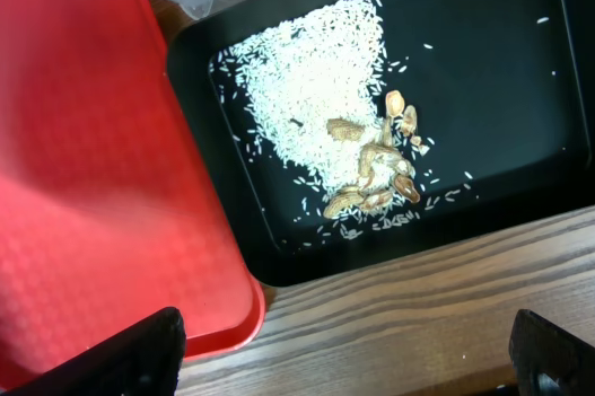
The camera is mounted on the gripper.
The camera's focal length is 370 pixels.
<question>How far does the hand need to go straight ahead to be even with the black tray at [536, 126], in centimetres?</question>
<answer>Close to 18.2 cm.</answer>
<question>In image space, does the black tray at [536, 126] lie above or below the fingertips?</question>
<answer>In the photo, the black tray at [536, 126] is above the fingertips.</answer>
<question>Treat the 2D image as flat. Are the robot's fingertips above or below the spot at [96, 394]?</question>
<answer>The robot's fingertips appear above the spot at [96, 394] in the 2D image.</answer>
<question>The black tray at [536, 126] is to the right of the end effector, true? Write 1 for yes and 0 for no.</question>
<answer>1</answer>
